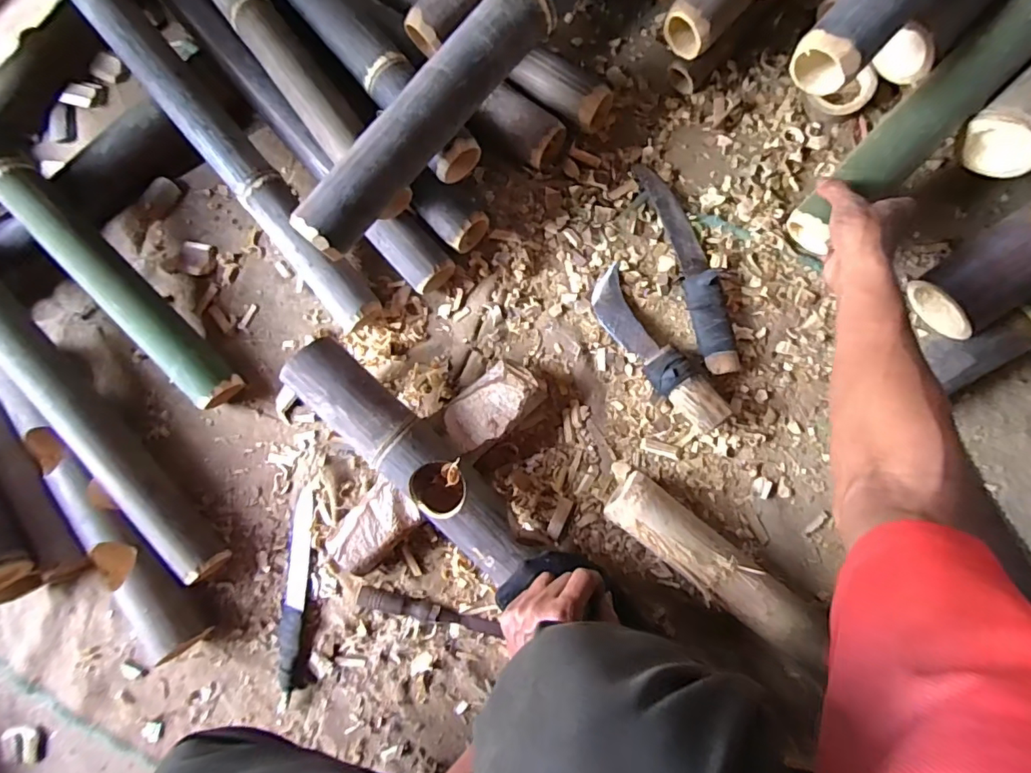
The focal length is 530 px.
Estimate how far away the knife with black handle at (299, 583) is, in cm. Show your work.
Opposite edges: (308, 484), (282, 708)
Actual size ~ 30.3 cm
Size in pixels = sqrt((308 - 282)**2 + (708 - 484)**2) = 226 px
Distance from the camera = focal length * actual size / size in pixels = 530 * 30.3 / 226 = 71.1 cm
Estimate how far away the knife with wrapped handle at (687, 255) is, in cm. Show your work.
Opposite edges: (653, 170), (728, 374)
Actual size ~ 27.4 cm
Size in pixels = sqrt((728 - 653)**2 + (374 - 170)**2) = 217 px
Distance from the camera = focal length * actual size / size in pixels = 530 * 27.4 / 217 = 66.9 cm
